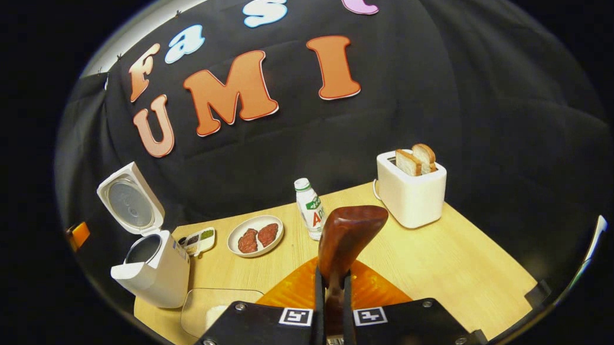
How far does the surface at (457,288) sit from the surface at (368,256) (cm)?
Around 22.3 centimetres
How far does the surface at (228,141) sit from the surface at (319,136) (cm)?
Around 37.0 centimetres
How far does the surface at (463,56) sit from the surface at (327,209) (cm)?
Around 89.8 centimetres
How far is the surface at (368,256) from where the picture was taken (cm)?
Around 37.8 centimetres
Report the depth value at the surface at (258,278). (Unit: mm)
Around 398 millimetres
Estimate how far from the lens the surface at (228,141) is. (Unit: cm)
Around 71.0 centimetres
